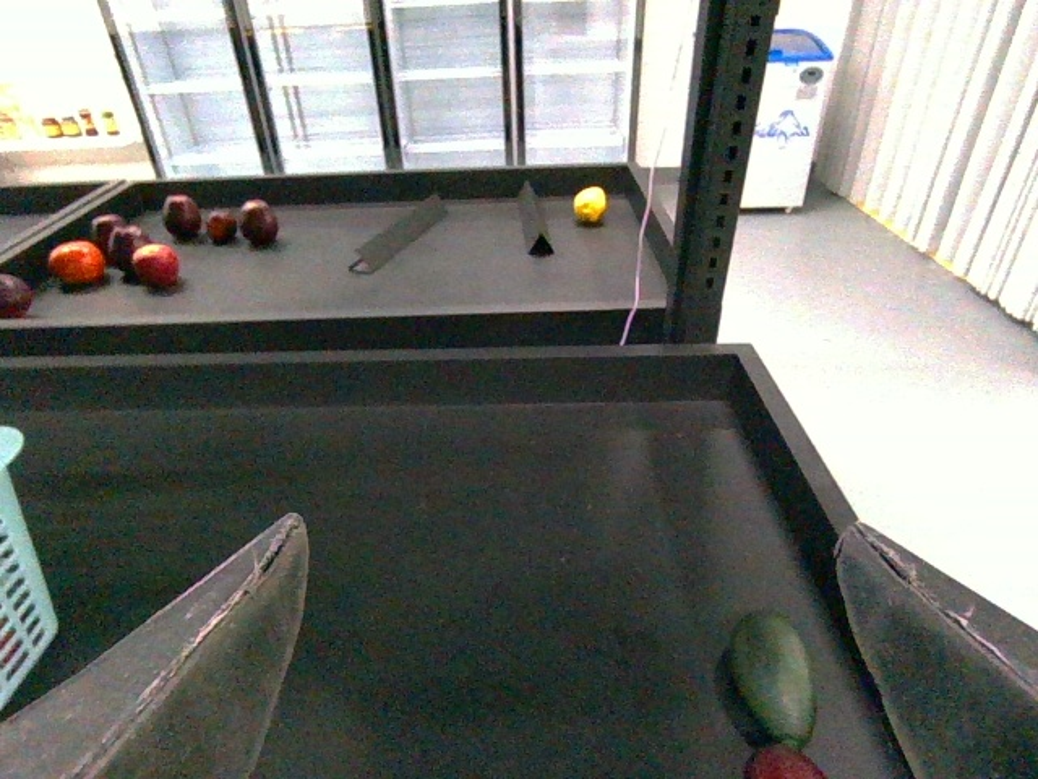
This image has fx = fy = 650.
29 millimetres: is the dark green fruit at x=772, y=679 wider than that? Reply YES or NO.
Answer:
YES.
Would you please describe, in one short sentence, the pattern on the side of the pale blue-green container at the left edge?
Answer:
Its side has a grid of small openings.
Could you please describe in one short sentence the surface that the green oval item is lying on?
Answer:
It is lying on a dark, flat surface with a raised rim.
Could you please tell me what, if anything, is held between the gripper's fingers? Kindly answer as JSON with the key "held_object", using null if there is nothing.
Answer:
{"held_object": null}
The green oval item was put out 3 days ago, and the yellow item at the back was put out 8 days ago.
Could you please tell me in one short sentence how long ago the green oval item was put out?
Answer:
The green oval item was put out 3 days ago.
